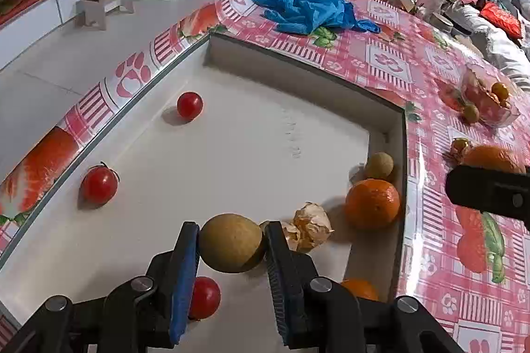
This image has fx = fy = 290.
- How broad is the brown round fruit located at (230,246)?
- I'd say 24 mm.
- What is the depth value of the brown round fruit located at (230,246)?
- Maybe 103 mm.
